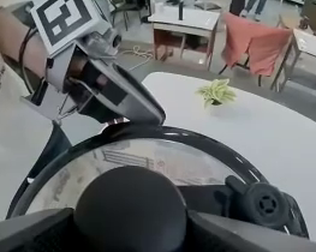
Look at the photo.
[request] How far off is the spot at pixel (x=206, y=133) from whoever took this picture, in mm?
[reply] ~453 millimetres
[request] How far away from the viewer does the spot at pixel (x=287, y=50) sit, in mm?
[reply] ~1636 millimetres
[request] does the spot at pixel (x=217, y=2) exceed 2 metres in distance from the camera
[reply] Yes
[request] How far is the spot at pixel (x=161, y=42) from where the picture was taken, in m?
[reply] ~1.906 metres
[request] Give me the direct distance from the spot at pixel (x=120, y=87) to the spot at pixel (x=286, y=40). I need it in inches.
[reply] ~77.1 inches
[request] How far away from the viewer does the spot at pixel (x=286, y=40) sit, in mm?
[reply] ~1473 millimetres
